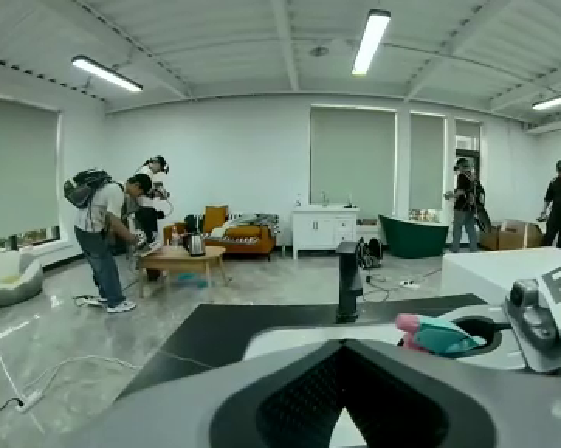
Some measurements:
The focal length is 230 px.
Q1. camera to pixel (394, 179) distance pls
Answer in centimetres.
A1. 379.6cm

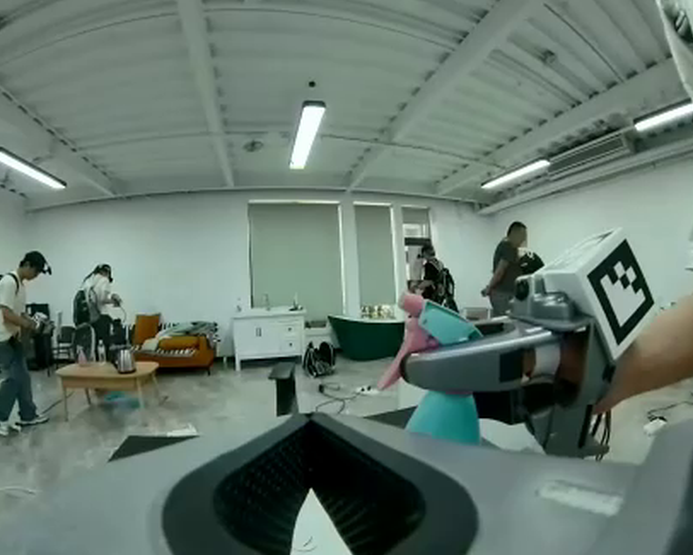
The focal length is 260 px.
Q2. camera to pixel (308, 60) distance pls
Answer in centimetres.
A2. 173.0cm

